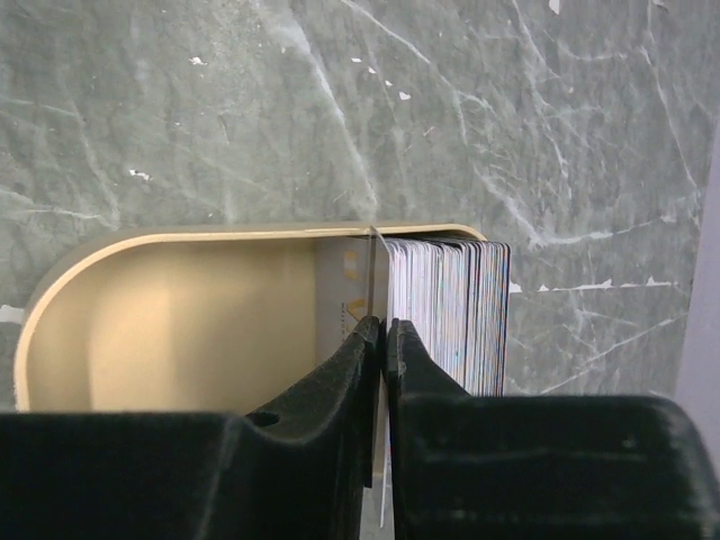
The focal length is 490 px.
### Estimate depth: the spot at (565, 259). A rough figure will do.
about 33 cm

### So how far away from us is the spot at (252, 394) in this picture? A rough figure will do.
about 21 cm

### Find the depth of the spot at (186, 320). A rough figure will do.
about 19 cm

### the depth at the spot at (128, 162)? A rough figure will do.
about 18 cm

